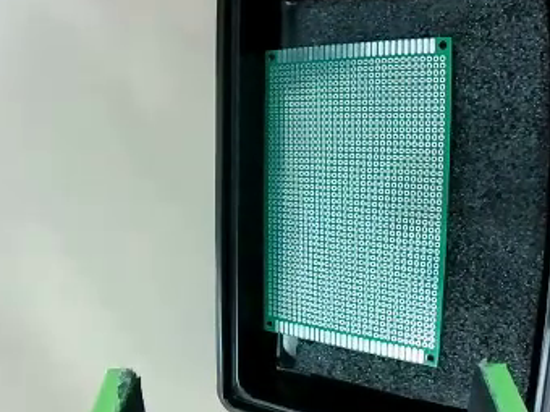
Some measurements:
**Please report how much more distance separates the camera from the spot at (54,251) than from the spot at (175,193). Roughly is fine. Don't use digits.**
Six centimetres.

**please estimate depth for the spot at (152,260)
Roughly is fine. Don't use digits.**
Thirty centimetres.

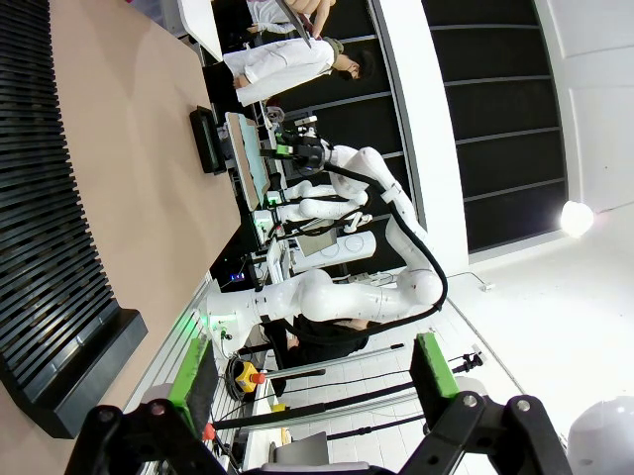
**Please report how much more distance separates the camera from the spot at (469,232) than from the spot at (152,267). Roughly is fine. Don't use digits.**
Four hundred eighty-five centimetres.

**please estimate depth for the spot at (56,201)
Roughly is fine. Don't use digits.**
Twenty-eight centimetres.

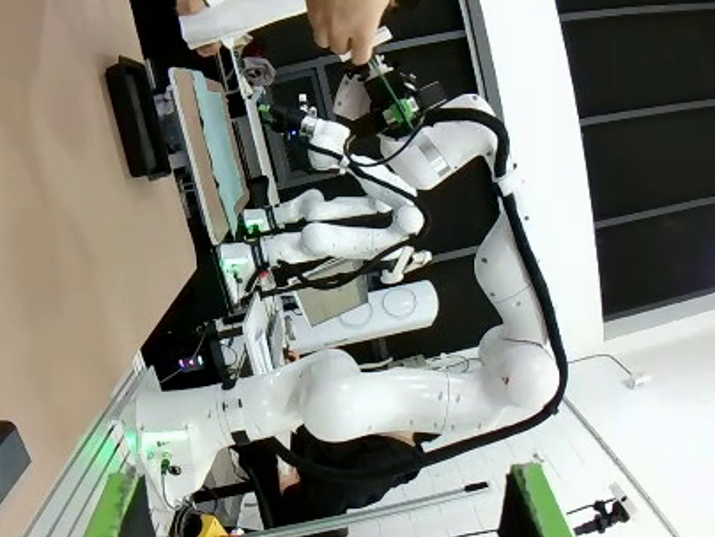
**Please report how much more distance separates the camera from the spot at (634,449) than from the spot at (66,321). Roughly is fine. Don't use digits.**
Three hundred forty centimetres.

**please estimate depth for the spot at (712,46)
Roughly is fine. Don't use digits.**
Four hundred ninety-five centimetres.

